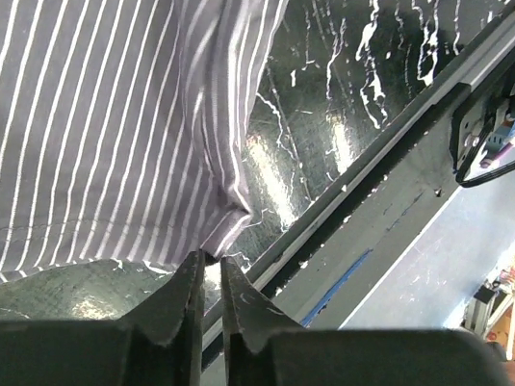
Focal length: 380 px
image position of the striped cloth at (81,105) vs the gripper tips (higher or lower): Higher.
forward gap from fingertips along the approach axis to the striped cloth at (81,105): 3.8 cm.
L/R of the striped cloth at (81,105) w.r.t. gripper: Left.
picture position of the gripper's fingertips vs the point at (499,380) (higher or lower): Higher.
